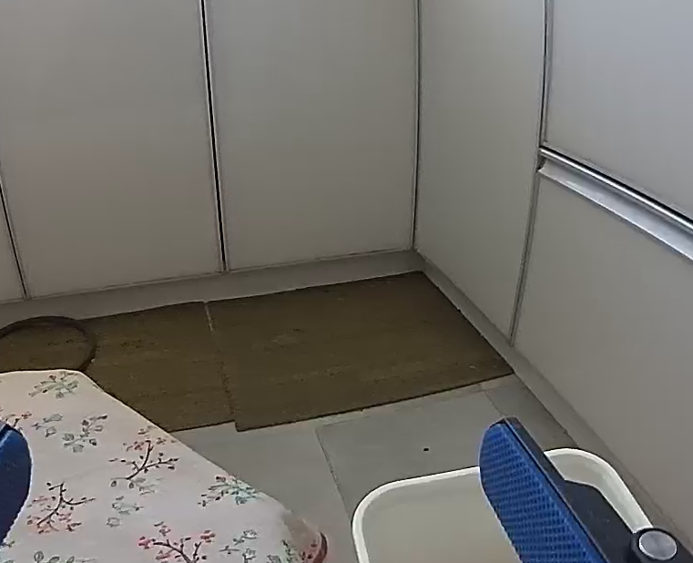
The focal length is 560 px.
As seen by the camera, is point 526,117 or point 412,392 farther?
point 412,392

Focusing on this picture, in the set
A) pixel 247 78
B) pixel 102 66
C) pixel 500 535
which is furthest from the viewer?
pixel 247 78

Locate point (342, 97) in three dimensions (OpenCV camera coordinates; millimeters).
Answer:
(0, -339, 1006)

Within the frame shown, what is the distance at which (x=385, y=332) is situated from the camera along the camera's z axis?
1.070m

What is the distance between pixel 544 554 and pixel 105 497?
0.388 meters

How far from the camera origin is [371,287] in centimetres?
120.9

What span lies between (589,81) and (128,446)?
64.0cm

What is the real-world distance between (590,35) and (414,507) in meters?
0.553

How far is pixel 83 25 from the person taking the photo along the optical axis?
0.792m

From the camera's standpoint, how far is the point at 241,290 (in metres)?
1.144

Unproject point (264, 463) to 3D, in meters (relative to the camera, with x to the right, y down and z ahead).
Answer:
(-0.112, 0.259, 0.767)

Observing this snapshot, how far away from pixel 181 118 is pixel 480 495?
78.6 cm

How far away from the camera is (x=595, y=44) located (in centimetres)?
58.4

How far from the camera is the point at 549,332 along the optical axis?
0.779 metres

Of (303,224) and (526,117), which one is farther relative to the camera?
(303,224)

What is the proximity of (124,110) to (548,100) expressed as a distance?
26.92 inches

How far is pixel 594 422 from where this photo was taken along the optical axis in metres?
0.692

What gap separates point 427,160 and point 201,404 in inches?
24.34

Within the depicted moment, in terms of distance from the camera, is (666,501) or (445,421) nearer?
(666,501)

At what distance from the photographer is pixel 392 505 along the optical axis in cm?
40.6

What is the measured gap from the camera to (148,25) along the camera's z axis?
833mm

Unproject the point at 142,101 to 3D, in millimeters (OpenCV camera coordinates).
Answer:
(-344, -312, 888)

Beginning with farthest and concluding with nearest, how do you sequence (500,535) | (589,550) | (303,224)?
(303,224) → (500,535) → (589,550)
